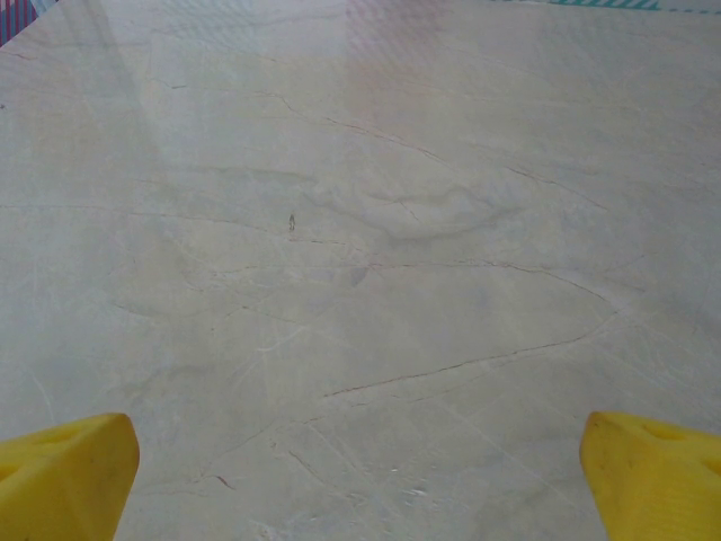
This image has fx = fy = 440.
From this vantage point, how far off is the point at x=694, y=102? 10.5 inches
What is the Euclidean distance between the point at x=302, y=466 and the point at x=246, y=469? 0.7 inches
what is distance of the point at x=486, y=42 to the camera 12.2 inches
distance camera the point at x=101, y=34 12.3 inches
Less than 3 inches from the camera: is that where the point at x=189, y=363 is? no
